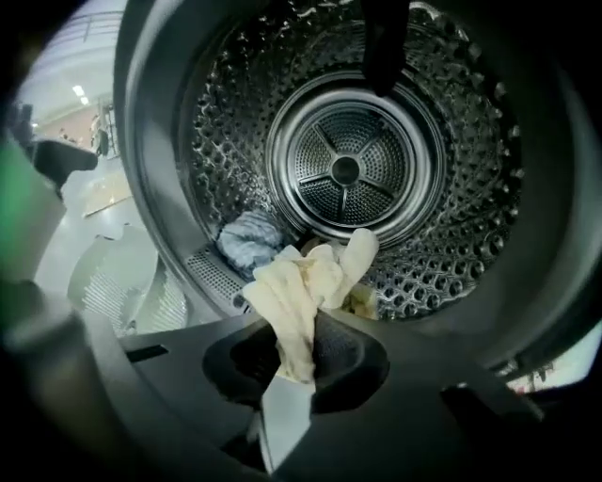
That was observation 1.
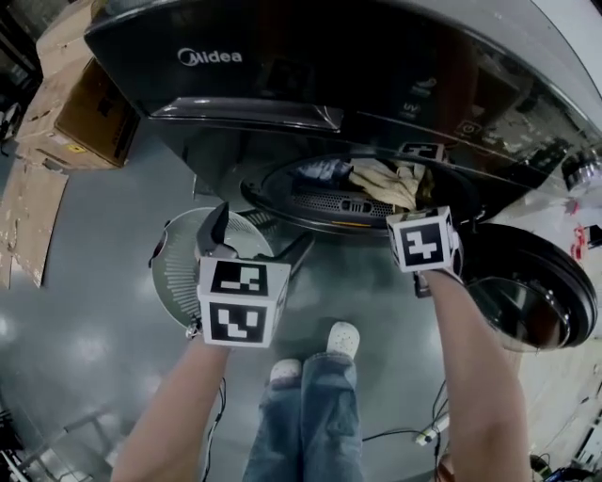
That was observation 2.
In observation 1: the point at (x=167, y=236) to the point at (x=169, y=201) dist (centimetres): 5.6
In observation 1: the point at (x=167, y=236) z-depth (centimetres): 18.4
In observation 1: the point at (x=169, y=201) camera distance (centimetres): 18.1
